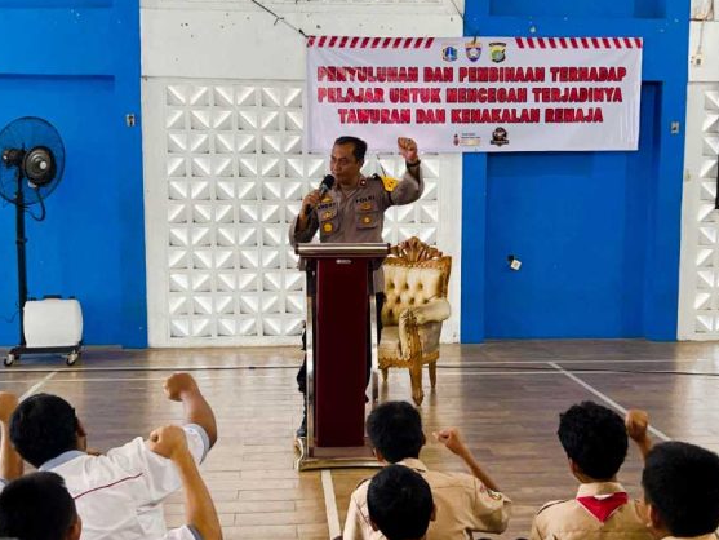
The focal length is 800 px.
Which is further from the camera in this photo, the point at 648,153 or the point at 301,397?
the point at 648,153

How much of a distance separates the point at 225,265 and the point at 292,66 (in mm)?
1845

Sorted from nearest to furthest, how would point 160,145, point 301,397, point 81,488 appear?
point 81,488, point 301,397, point 160,145

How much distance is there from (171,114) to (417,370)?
11.0 feet

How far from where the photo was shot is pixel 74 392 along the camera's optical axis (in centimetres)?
555

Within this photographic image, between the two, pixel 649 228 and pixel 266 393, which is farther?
pixel 649 228

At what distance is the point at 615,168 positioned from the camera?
24.7 feet

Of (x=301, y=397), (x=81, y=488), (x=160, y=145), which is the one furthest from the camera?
(x=160, y=145)

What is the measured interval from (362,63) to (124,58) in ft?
6.67

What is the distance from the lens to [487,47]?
714 cm

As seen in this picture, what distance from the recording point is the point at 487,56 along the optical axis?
7.15 m

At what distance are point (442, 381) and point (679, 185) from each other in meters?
3.23

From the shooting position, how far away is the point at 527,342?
24.4ft

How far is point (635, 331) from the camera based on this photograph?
768 cm

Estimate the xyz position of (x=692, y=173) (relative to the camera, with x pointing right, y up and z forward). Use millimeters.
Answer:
(3074, 888, 7440)

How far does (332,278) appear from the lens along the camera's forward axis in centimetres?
391

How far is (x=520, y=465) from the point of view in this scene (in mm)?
3984

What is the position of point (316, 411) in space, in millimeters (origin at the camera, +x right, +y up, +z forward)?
(-209, -694, 3949)

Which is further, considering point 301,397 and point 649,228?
point 649,228

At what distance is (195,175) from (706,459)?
19.5ft

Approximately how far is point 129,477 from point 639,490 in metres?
2.51

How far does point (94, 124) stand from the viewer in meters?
7.07

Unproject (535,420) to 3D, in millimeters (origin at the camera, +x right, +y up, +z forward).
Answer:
(1047, -897, 4804)
